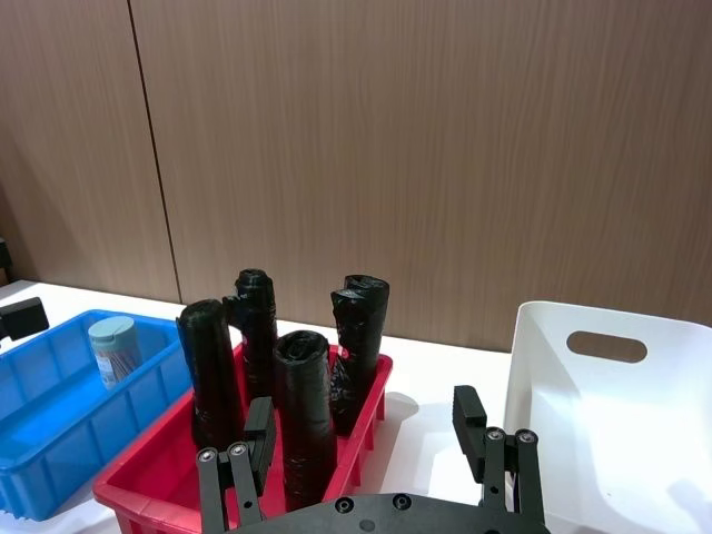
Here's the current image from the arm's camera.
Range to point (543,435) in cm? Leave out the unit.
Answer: 46.2
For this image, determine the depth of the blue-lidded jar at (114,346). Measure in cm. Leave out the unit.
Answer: 50.0
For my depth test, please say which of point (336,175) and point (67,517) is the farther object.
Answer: point (336,175)
